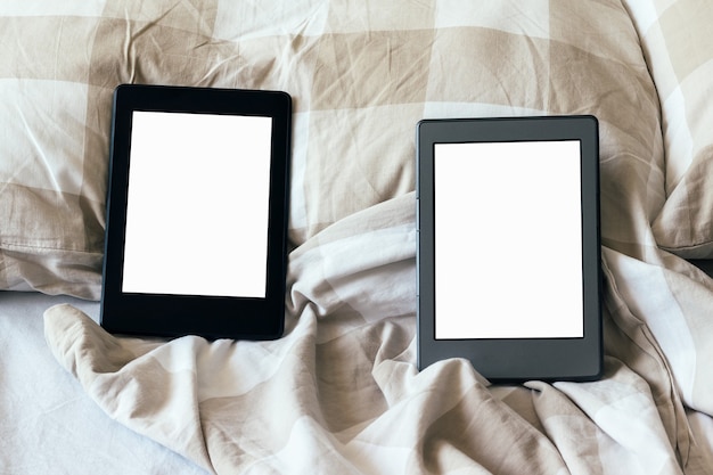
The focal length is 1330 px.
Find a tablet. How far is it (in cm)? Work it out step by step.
Location: (510, 246)
Endpoints: (501, 119), (519, 378)
Size in the image = √((519 − 501)² + (378 − 119)²) = 260 px
Actual size ≈ 16.0 cm
Depth = focal length × actual size ÷ size in the image = 1330 × 16.0 ÷ 260 = 81.8 cm
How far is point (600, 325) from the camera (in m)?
0.81
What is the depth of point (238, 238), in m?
0.85
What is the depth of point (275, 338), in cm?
84.5
